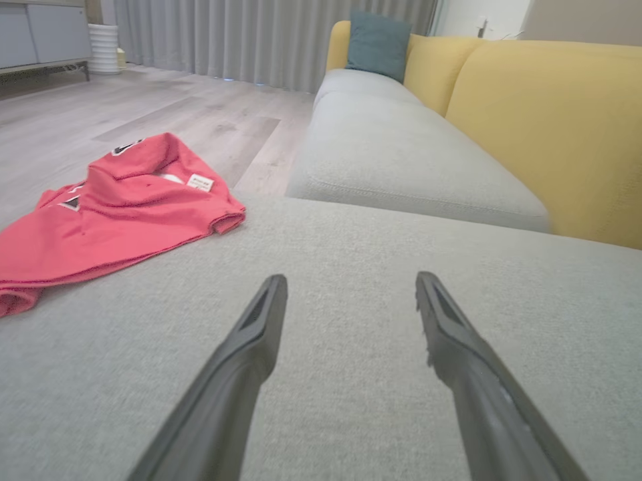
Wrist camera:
Which is nearest the camera out of the point at (328, 41) and the point at (114, 377)?
A) the point at (114, 377) B) the point at (328, 41)
A

Which is nearest the camera out of the point at (148, 310) and the point at (381, 389)?
A) the point at (148, 310) B) the point at (381, 389)
B

Which is nearest the camera out of the point at (184, 114) and the point at (57, 119)?
A) the point at (57, 119) B) the point at (184, 114)
A

